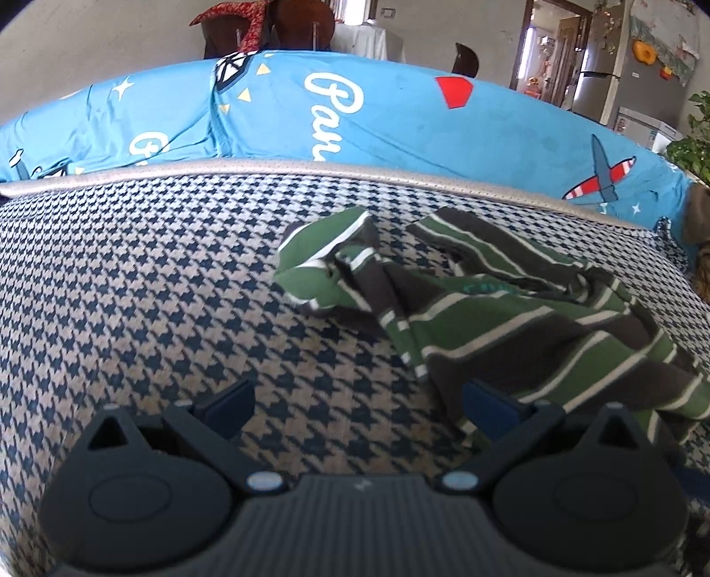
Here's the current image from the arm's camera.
Q: is point (290, 262) further away than 10 centimetres from cam
Yes or no?
A: yes
Q: If I'm looking through this camera, how far away is point (606, 89), in cm? Digits only.
A: 126.7
Q: Need depth of the striped shirt at (524, 320) from the camera. (Unit: cm) Digits only.
A: 18.9
Q: Camera distance of the houndstooth cushion at (133, 289), in cm? Digits only.
A: 24.6
Q: Point (240, 274) and the blue printed cover at (355, 120): how much farther off is the second one, in cm? Digits only.
A: 13.8
Q: If I'm looking through this camera, how far away is point (191, 257), in cm? Digits only.
A: 28.1
Q: Which would the camera see as farther away: point (162, 80) or point (265, 378)?
A: point (162, 80)
